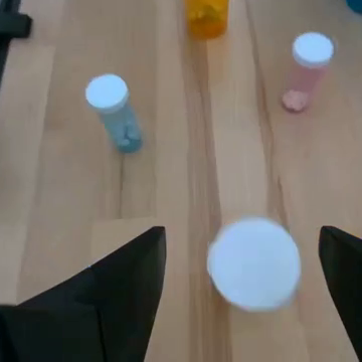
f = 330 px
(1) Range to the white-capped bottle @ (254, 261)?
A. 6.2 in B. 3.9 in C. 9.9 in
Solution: A
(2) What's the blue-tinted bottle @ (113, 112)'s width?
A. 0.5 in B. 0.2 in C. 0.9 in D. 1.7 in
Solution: C
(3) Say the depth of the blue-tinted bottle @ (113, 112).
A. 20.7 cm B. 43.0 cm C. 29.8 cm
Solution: A
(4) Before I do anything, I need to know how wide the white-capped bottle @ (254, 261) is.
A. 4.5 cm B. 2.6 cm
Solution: A
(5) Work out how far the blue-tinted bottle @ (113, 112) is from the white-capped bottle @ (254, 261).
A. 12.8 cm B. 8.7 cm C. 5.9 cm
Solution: A
